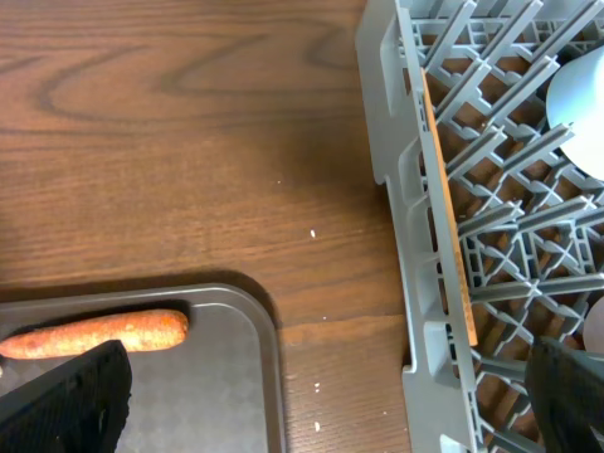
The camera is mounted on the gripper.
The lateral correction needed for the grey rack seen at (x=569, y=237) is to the right.
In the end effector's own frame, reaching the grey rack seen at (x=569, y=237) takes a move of 21.2 cm right, 8.2 cm down and 24.0 cm forward.
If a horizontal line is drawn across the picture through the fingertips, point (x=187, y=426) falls below it.
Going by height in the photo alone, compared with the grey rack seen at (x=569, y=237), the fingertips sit lower.
